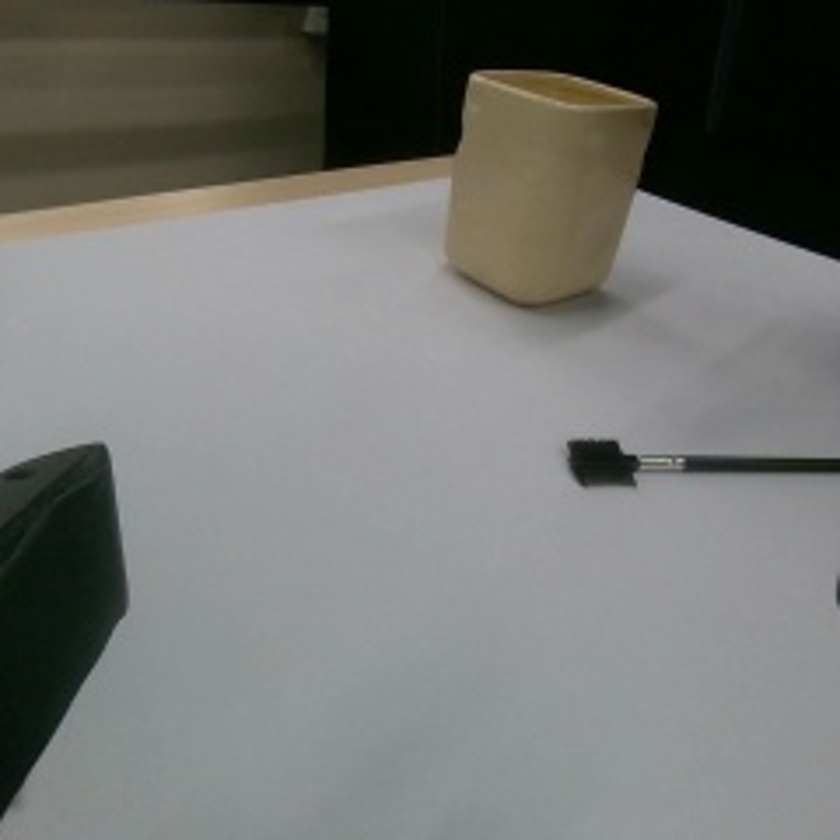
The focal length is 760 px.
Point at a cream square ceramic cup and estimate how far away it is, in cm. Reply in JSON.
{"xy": [558, 131], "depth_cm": 36.9}
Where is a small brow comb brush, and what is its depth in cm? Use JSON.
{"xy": [603, 463], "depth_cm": 30.3}
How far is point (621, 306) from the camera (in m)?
0.448
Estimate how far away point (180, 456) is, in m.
0.279
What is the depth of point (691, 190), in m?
1.067
